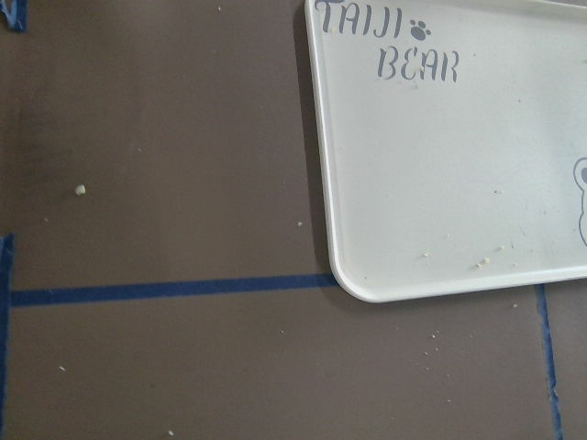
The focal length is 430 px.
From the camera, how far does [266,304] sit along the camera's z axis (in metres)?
0.29

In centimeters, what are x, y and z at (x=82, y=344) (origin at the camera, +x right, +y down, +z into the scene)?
(-12.7, 7.3, 25.6)

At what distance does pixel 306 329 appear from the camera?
0.977 ft

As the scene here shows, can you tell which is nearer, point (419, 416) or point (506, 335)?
point (419, 416)

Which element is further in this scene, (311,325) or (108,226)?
(311,325)

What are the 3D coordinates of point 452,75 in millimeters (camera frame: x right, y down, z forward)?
(137, -127, 368)

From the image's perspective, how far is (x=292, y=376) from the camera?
0.29 metres

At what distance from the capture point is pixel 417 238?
33.3 centimetres

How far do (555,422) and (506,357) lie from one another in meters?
0.07

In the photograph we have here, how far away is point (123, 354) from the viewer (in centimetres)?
26.1

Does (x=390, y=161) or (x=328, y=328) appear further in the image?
(x=390, y=161)

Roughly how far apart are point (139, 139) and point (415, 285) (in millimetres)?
224

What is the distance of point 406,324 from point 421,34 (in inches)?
9.60

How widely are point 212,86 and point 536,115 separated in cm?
29.3

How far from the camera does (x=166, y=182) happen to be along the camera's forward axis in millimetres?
285

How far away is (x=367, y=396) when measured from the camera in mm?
303

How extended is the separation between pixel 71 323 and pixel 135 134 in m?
0.12

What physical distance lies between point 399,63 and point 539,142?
15.2 cm

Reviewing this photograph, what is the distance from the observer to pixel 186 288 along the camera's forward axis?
0.913ft

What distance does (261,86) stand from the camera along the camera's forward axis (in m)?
0.32

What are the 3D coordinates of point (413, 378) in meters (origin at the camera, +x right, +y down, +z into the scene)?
(0.088, 0.115, 0.316)

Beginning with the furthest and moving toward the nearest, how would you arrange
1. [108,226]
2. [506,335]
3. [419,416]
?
[506,335]
[419,416]
[108,226]

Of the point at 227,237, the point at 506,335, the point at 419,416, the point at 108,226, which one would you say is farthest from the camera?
the point at 506,335
